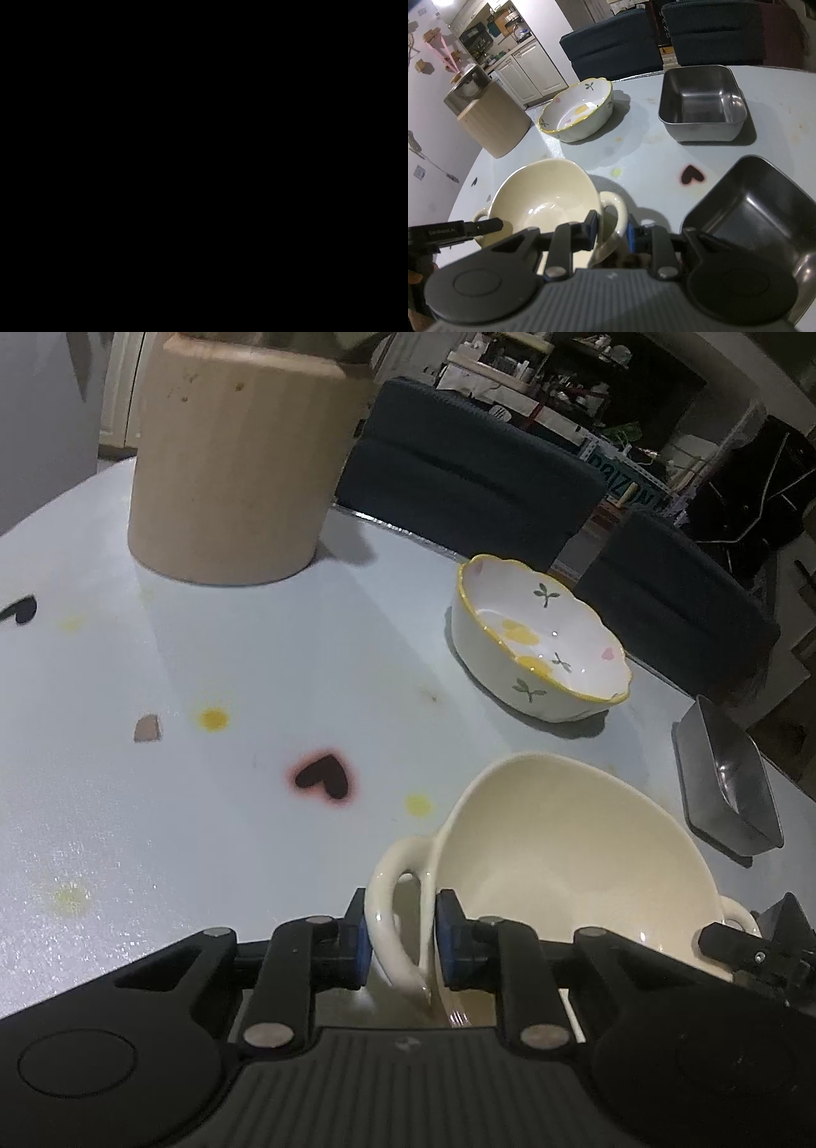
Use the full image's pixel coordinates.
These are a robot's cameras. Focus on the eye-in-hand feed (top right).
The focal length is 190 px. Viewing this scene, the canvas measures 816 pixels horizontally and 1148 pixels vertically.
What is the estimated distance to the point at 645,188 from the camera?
214 mm

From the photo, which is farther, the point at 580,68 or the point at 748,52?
the point at 580,68

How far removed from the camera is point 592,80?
1.114 feet

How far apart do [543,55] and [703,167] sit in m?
2.263

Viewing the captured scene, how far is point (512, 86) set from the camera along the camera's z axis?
222.9cm

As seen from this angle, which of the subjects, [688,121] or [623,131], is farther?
[623,131]

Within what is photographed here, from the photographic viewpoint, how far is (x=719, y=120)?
0.223 meters

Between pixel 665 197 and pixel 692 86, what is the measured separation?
0.607ft

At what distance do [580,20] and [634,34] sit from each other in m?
1.526

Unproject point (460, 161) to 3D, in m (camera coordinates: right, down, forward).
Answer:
(-0.775, -0.062, 0.752)

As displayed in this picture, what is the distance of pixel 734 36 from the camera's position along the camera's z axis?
1.393ft

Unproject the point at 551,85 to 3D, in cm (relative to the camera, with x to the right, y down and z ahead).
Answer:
(-76.3, -112.4, 216.1)

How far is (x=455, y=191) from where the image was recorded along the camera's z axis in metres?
0.722

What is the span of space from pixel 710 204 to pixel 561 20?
202.6cm

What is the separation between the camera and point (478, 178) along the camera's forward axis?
42.2 cm

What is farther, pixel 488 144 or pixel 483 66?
pixel 483 66

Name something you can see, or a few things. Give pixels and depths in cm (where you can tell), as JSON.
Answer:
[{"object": "desk", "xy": [777, 107]}, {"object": "cream bowl", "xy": [545, 199], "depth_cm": 22.1}]

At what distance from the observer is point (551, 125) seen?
34.5 centimetres
